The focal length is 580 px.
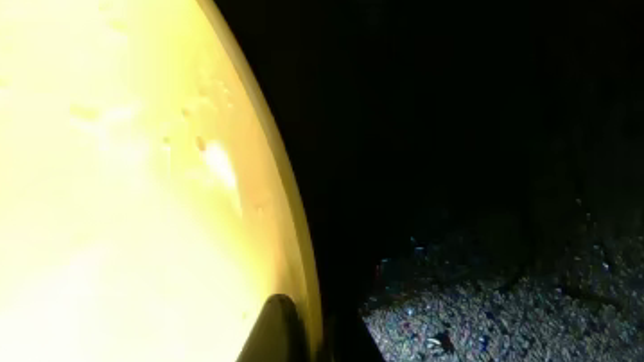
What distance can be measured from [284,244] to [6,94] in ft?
0.181

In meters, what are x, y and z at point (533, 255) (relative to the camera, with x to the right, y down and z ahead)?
(0.033, 0.011, 0.095)

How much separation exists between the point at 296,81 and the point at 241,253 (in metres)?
0.031

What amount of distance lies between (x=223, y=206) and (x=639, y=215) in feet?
0.210

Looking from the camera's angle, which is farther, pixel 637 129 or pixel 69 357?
pixel 69 357

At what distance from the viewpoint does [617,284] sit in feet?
0.309

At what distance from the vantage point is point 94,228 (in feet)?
0.343

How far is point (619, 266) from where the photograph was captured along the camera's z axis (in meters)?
0.093

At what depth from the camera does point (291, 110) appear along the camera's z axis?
0.089 m

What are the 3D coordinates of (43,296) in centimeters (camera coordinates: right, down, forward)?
(-5.4, 2.2, 11.2)

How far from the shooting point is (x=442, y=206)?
3.70 inches

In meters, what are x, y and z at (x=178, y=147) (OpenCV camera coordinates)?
(-0.024, -0.006, 0.096)

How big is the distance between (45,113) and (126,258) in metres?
0.029

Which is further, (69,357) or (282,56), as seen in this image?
(69,357)

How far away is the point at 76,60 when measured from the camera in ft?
0.306

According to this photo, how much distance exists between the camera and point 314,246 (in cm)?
9.7

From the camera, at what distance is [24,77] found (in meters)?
0.096

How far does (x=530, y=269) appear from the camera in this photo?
96 mm

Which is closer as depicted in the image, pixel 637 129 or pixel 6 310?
pixel 637 129

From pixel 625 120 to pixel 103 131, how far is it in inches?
3.21

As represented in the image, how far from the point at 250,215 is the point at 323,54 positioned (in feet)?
0.095
